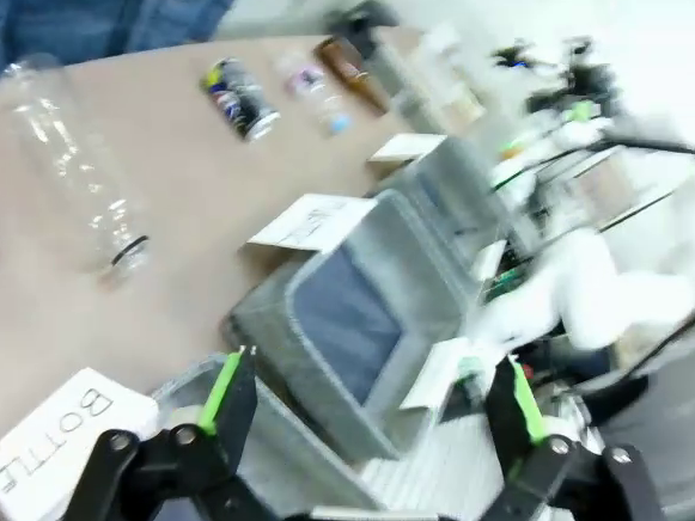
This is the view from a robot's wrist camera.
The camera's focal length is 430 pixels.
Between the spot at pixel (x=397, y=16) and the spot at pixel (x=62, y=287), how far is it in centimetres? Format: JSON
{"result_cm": 345.1}
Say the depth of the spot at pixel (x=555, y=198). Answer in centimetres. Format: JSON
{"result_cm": 242.7}
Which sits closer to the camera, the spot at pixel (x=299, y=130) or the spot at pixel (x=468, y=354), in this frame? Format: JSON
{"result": "spot at pixel (x=299, y=130)"}
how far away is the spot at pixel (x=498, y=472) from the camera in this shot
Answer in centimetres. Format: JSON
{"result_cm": 92.4}
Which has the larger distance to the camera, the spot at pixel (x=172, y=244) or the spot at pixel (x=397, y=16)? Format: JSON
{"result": "spot at pixel (x=397, y=16)"}
